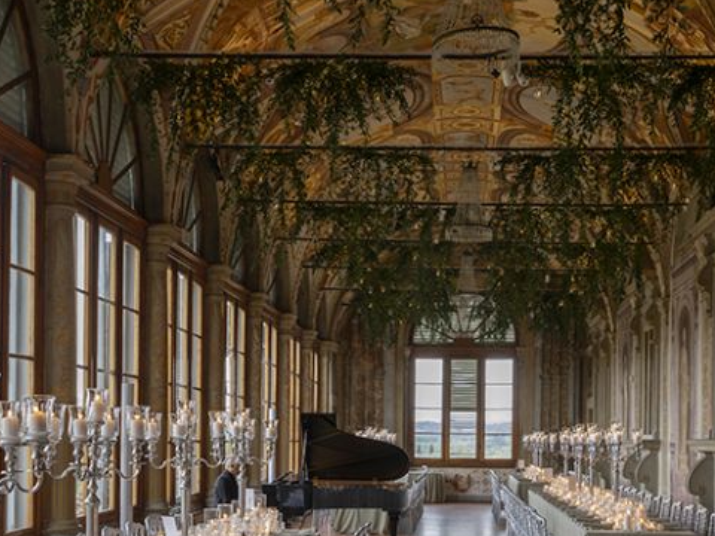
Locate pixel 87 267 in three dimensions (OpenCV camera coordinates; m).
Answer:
(-2.33, -0.01, 13.22)

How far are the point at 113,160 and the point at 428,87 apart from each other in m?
7.26

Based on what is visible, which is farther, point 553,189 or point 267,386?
point 267,386

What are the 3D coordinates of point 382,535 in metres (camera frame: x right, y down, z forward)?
(0.36, 3.77, 21.15)

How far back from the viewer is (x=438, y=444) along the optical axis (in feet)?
114

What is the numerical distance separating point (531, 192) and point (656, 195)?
1.88m

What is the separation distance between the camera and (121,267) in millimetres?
14439

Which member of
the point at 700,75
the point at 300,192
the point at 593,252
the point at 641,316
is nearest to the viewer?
the point at 700,75

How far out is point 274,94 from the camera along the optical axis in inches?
506

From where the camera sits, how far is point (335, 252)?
19399 mm

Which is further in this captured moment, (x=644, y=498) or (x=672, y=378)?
(x=672, y=378)

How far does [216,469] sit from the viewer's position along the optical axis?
17.9 metres

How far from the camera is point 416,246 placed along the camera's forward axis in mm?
20445

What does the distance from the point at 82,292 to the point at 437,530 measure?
1210 cm

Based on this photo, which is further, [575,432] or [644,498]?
[575,432]

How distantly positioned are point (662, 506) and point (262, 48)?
6389mm

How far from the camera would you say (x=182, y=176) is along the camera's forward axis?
15931 millimetres

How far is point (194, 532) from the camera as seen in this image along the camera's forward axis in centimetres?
992

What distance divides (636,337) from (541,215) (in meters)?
6.69

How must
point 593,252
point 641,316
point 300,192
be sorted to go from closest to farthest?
point 300,192 < point 593,252 < point 641,316

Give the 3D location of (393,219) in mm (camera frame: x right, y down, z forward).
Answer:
(484, -634, 19562)

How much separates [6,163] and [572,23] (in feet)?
13.8

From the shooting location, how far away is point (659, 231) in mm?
20745
